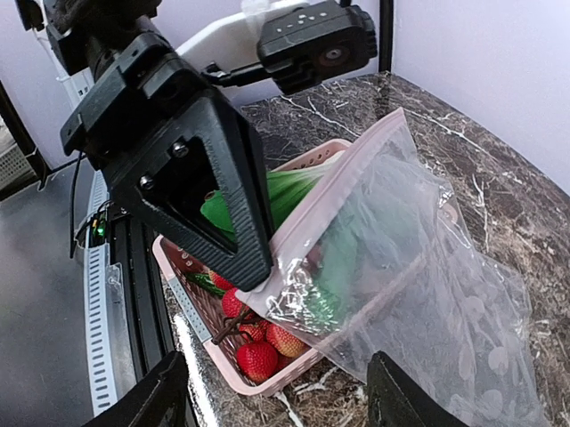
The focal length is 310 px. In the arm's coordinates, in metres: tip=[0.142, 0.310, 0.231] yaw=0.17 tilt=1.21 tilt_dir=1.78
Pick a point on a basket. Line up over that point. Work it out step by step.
Basket: pixel (202, 322)
Spot straight below the gripper: (302, 421)
Gap right in the image ≈ -0.084 m
Gap up in the image ≈ 0.080 m
Image right, in the arm's axes = (cos(yaw), sin(yaw)) = (cos(0.17), sin(0.17)) = (0.986, 0.169)
Image up, in the arm's axes = (-sin(yaw), cos(yaw)) = (-0.169, 0.986)
Move = gap right × image right + gap up × image up = -0.084 × (0.986, 0.169) + 0.080 × (-0.169, 0.986) = (-0.096, 0.065) m
Target = tip + move = (0.142, 0.310) + (-0.096, 0.065) = (0.046, 0.375) m
Distance to move = √((-0.096)² + 0.065²) = 0.116 m
Lined up already (within 0.02 m)? 0.116 ≥ 0.02, so no
